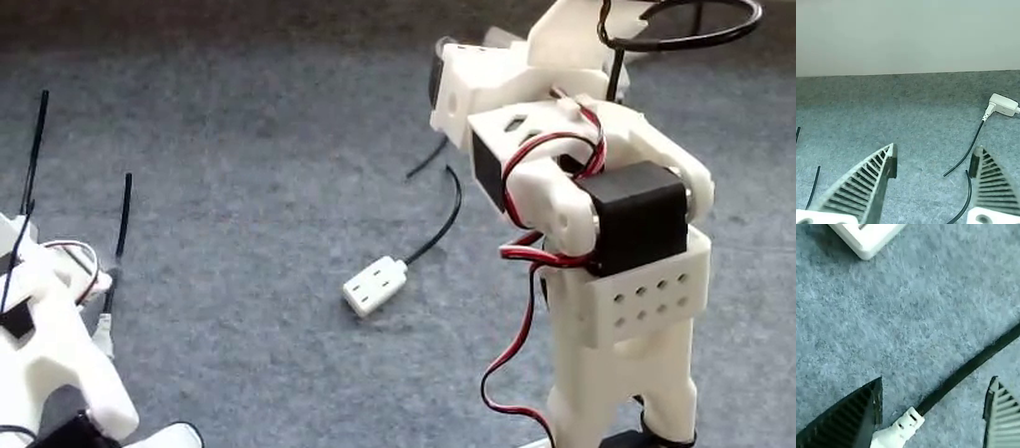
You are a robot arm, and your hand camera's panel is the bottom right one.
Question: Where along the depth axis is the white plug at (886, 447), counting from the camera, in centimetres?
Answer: 13.5

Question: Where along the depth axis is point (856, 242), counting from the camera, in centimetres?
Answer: 11.7

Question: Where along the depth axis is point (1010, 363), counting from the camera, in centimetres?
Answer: 14.5

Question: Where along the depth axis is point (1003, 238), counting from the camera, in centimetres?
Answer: 14.1

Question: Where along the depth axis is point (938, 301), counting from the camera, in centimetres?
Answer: 14.0

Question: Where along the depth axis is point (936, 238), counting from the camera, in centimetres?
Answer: 13.8

